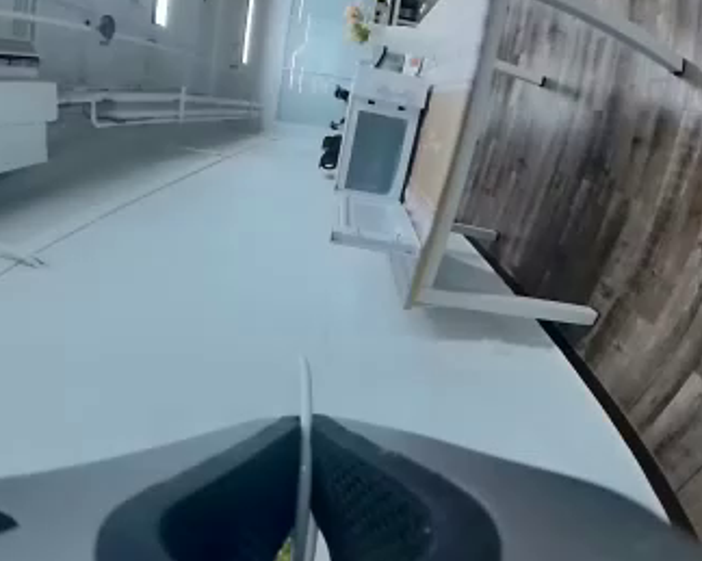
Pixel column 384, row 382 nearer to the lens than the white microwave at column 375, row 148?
yes
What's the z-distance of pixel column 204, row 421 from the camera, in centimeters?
The camera is 59.3 centimeters from pixel column 204, row 421.
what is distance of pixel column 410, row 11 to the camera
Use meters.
Around 3.971 meters.
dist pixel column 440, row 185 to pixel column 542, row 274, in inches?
Approximately 35.5 inches.
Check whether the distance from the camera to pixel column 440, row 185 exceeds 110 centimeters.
no
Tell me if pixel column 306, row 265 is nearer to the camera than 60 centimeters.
no
